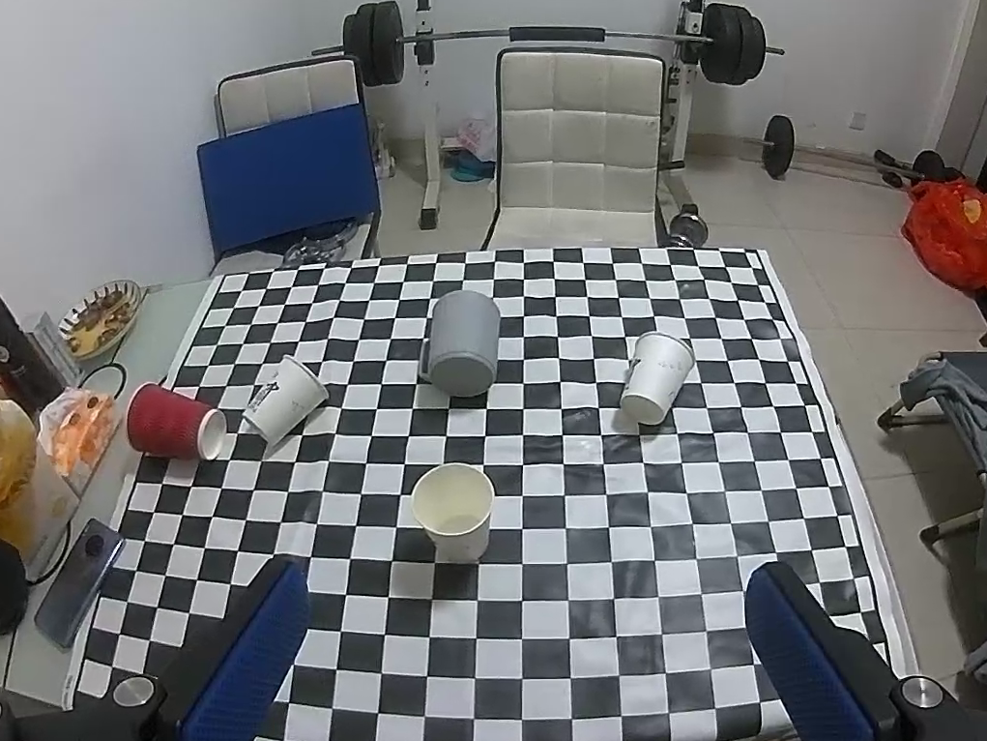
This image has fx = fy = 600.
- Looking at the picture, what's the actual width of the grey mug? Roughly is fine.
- ~0.08 m.
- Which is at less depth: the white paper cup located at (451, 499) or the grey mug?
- The white paper cup.
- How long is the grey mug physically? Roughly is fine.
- ~0.13 m.
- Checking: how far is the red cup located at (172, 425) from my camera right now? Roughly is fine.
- ~0.61 m.
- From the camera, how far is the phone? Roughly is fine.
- ~0.56 m.
